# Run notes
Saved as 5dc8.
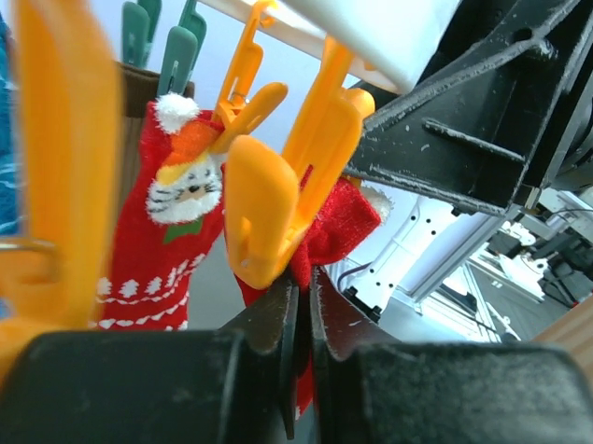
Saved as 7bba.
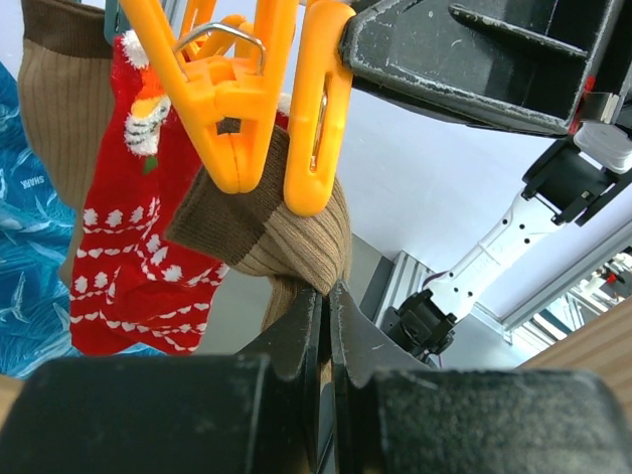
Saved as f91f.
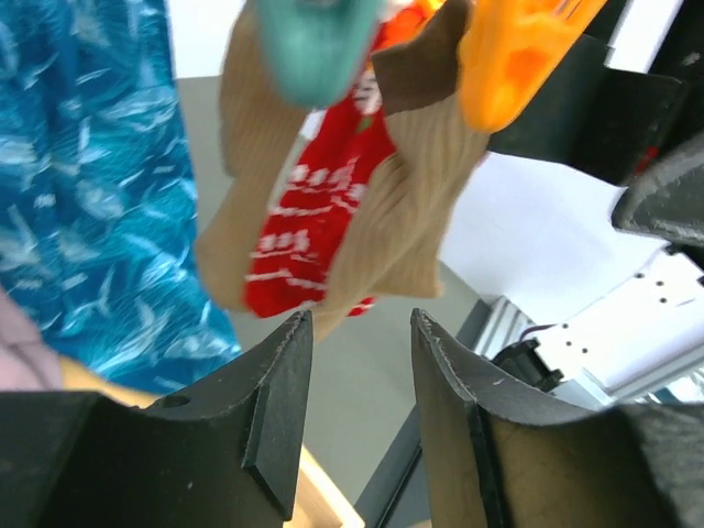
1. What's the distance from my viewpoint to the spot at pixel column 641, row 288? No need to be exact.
About 486 mm.
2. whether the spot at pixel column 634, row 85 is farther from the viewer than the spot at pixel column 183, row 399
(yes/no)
Yes.
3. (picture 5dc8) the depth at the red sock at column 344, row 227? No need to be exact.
About 127 mm.
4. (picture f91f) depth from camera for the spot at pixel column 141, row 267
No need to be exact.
About 445 mm.
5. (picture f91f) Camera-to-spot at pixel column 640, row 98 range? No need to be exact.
About 196 mm.
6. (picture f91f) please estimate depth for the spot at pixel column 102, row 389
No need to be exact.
About 399 mm.
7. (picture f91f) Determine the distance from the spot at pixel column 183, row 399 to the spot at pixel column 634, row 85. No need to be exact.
About 229 mm.
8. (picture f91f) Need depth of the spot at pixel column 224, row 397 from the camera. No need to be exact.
About 76 mm.
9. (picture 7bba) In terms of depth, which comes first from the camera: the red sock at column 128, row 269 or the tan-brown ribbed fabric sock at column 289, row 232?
The tan-brown ribbed fabric sock.
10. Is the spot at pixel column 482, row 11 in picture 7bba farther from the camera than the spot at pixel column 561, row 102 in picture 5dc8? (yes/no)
No.
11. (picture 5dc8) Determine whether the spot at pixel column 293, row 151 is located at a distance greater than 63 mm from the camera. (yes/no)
Yes.
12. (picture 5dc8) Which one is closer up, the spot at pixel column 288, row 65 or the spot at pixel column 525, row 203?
The spot at pixel column 525, row 203.
